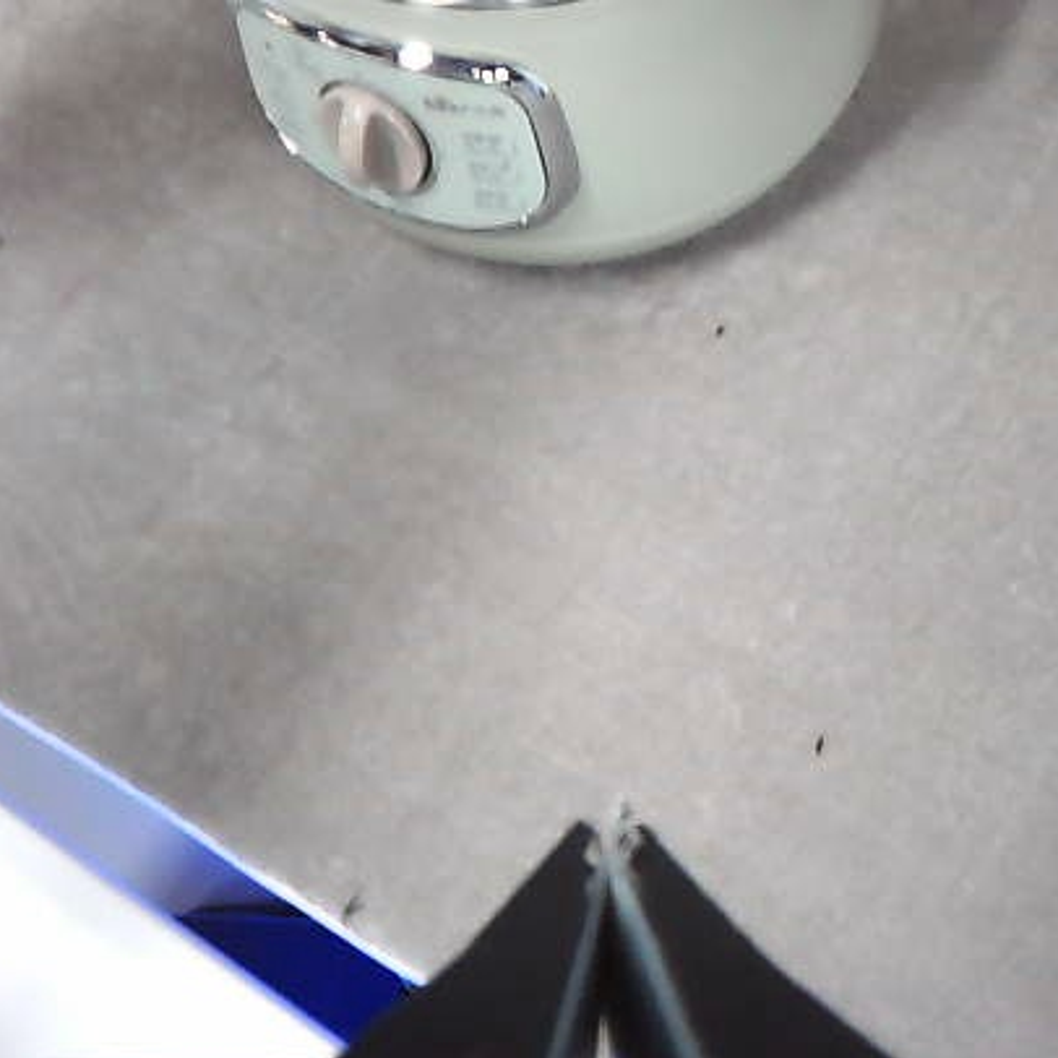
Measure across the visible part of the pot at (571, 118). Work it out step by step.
True size ≈ 19.9 cm
Opposite edges: (274, 132), (827, 132)
Size in pixels = 827 − 274 = 553 px
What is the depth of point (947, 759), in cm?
38.4
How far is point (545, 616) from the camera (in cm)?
41.3
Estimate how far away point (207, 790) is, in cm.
40.0
